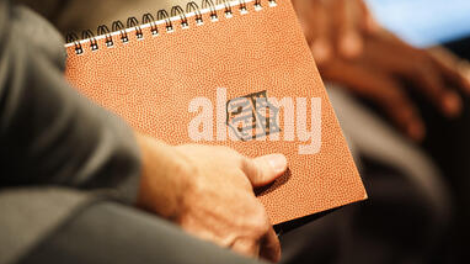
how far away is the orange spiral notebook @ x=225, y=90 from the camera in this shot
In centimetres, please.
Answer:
59.6 centimetres
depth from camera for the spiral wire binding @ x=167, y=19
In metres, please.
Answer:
0.600 metres
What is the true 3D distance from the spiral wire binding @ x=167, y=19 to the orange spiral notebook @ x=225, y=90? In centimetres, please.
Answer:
6.3 centimetres
